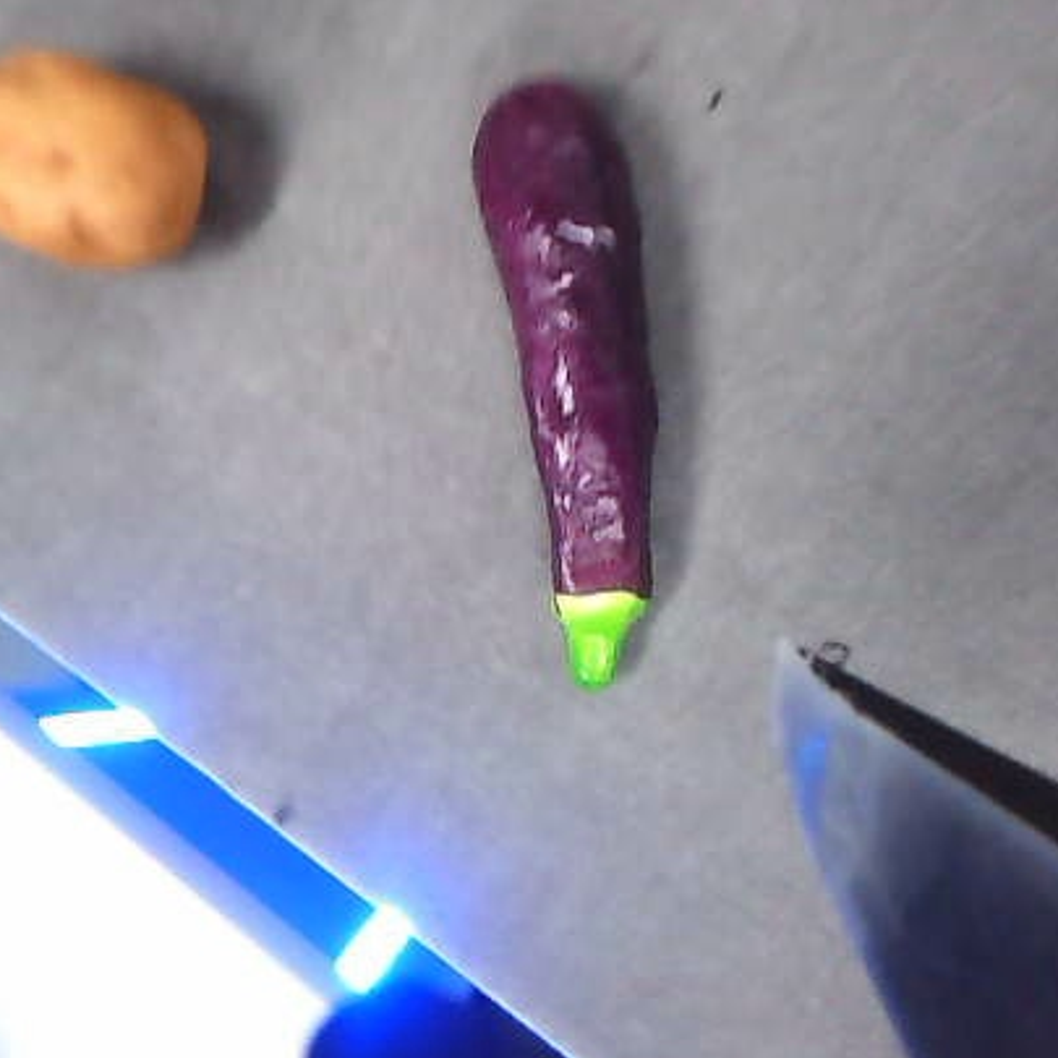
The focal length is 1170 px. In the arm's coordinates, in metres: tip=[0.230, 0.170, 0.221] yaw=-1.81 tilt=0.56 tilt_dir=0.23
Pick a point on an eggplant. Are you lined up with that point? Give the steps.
Eggplant: pixel (555, 192)
Spot straight below the gripper: (573, 636)
Error right in the picture ≈ -0.002 m
Error up in the picture ≈ 0.118 m
Picture right, in the arm's axes = (cos(yaw), sin(yaw)) = (cos(-1.81), sin(-1.81)) = (-0.237, -0.972)
Picture up, in the arm's axes = (-sin(yaw), cos(yaw)) = (0.972, -0.237)
Move = error right · picture right + error up · picture up = -0.002 · (-0.237, -0.972) + 0.118 · (0.972, -0.237) = (0.115, -0.026) m
Target = tip + move = (0.230, 0.170) + (0.115, -0.026) = (0.345, 0.144) m
Length of the move = √(0.115² + (-0.026)²) = 0.118 m
Lined up (within 0.02 m)? 0.118 ≥ 0.02, so no
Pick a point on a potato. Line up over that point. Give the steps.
Potato: pixel (66, 155)
Spot straight below the gripper: (573, 636)
Error right in the picture ≈ -0.141 m
Error up in the picture ≈ 0.134 m
Picture right, in the arm's axes = (cos(yaw), sin(yaw)) = (cos(-1.81), sin(-1.81)) = (-0.237, -0.972)
Picture up, in the arm's axes = (-sin(yaw), cos(yaw)) = (0.972, -0.237)
Move = error right · picture right + error up · picture up = -0.141 · (-0.237, -0.972) + 0.134 · (0.972, -0.237) = (0.164, 0.105) m
Target = tip + move = (0.230, 0.170) + (0.164, 0.105) = (0.394, 0.275) m
Length of the move = √(0.164² + 0.105²) = 0.195 m
Lined up before the move (within 0.02 m)? 0.195 ≥ 0.02, so no
